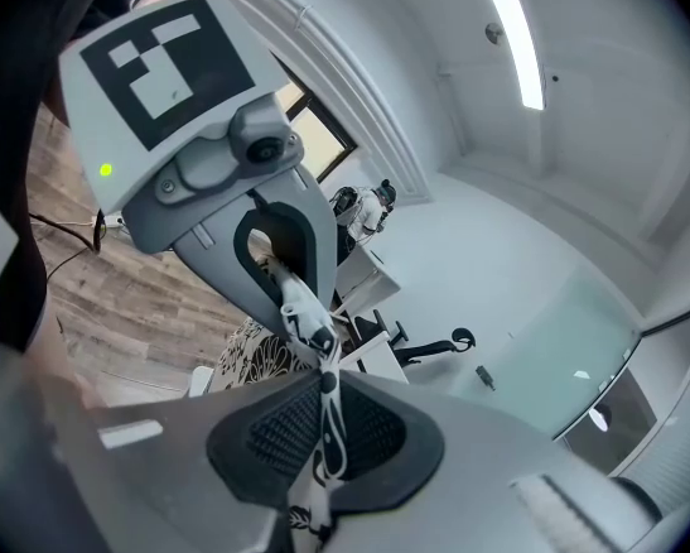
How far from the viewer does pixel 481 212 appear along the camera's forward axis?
76.74 inches

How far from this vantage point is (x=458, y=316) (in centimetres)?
169.3

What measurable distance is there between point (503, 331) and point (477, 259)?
77.8 cm

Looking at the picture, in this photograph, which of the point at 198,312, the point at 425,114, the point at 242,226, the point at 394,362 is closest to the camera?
the point at 242,226

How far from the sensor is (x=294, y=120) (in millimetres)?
1879

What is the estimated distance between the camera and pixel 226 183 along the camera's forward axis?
0.309ft

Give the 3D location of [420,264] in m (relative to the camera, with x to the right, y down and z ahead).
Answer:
(0.908, -0.144, 2.199)

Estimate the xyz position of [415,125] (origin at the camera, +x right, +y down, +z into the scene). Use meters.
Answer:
(0.938, -1.947, 2.015)

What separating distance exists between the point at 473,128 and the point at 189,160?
342.2cm

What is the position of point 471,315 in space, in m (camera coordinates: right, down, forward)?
(1.204, 0.362, 1.619)

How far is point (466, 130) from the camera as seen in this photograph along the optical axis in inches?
84.82

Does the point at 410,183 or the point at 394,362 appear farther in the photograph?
the point at 410,183

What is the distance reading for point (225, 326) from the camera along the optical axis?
3.586ft

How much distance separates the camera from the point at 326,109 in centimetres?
187.5

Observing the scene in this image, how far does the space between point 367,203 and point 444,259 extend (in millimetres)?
1100

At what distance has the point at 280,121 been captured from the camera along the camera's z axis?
8.6 centimetres

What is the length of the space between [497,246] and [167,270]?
2.88 meters

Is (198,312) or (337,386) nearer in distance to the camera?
(337,386)

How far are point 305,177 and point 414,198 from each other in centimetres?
298.4

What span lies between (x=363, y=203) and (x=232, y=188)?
1670 mm

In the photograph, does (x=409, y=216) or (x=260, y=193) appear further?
(x=409, y=216)

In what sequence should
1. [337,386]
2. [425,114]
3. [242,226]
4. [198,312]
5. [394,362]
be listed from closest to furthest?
[337,386] < [242,226] < [394,362] < [198,312] < [425,114]

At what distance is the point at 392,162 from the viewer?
7.430ft
